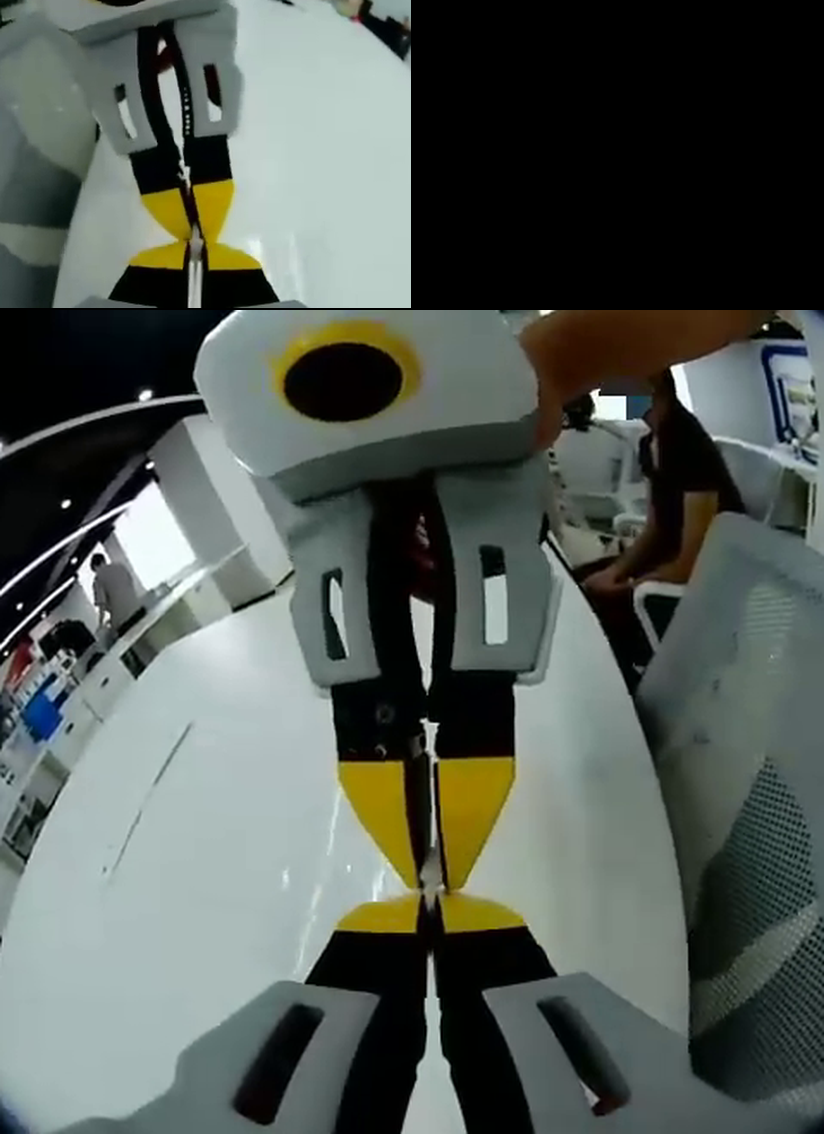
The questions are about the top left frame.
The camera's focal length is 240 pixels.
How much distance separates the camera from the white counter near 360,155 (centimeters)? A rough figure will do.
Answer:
Seen from the camera, the white counter near 360,155 lies at a depth of 35 centimeters.
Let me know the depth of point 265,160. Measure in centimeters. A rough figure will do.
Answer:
In camera coordinates, point 265,160 has a depth of 31 centimeters.
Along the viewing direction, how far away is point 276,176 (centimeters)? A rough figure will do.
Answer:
From the lens, point 276,176 is about 29 centimeters away.
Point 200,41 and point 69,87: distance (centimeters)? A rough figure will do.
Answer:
The distance separating point 200,41 and point 69,87 is roughly 26 centimeters.
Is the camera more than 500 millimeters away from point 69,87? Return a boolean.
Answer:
false
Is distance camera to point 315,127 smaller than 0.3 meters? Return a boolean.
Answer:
false
